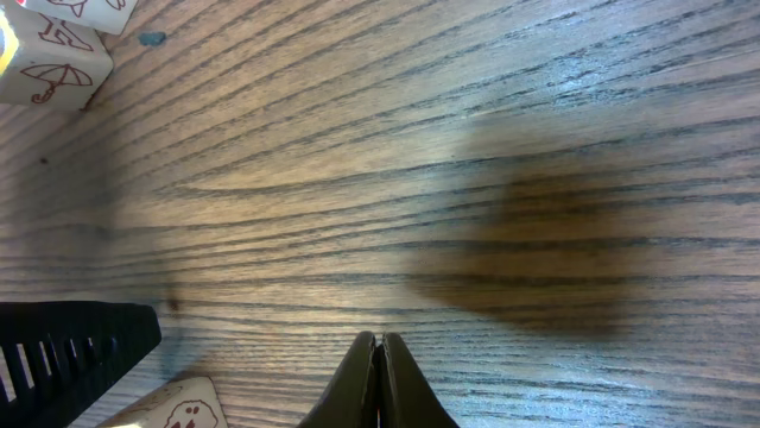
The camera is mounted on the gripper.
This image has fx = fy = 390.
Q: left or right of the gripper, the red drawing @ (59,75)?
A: The answer is left.
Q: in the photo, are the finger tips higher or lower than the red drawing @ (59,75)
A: In the photo, the finger tips appear lower than the red drawing @ (59,75).
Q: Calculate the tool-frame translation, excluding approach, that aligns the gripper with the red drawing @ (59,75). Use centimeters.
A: You'd move 11.5 centimeters left and 5.9 centimeters up.
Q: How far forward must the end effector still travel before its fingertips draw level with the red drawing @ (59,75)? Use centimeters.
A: Around 7.4 centimeters forward.
